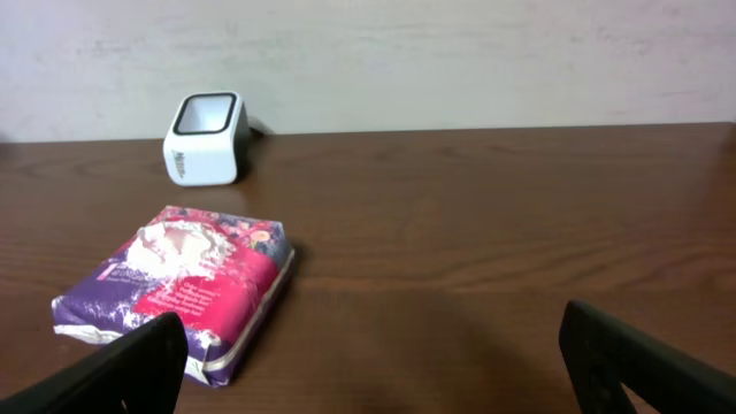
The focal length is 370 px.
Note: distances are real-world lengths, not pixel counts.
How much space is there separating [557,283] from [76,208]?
532 millimetres

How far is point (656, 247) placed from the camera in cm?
35.1

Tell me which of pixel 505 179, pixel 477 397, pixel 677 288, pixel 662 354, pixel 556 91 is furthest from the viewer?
pixel 556 91

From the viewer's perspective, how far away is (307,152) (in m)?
0.548

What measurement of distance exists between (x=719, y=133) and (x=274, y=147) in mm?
668

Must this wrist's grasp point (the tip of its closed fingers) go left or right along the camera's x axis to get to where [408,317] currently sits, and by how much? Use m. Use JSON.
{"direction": "right", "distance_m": 0.035}

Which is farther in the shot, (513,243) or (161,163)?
(161,163)

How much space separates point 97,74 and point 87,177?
0.551 feet

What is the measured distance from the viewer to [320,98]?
0.572 m

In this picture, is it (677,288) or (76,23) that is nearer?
(677,288)

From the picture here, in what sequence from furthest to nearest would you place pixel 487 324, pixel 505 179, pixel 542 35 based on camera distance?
pixel 542 35 → pixel 505 179 → pixel 487 324

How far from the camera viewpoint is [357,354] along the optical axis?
0.883ft

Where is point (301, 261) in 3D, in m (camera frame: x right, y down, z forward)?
(-0.059, 0.053, 0.354)

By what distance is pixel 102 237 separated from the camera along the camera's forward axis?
1.299ft

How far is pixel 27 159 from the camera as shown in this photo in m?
0.572

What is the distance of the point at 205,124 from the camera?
0.470 meters

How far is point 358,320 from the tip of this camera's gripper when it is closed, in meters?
0.208

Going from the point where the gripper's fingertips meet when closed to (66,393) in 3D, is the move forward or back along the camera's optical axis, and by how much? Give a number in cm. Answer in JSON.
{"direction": "back", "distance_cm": 3.6}

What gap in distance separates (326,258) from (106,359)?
0.945 ft

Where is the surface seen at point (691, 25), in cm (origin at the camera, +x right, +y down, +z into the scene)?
(44.7, -24.6, 50.6)

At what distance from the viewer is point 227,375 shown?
24.2 cm

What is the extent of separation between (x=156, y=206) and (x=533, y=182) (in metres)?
0.456

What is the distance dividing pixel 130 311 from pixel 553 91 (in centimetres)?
59.1

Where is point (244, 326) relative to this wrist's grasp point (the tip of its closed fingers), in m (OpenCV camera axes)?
(-0.079, 0.044, 0.150)

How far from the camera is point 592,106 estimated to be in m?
0.570

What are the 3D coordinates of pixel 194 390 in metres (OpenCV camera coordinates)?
(-0.115, 0.125, 0.251)

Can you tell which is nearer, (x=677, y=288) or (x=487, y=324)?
(x=487, y=324)
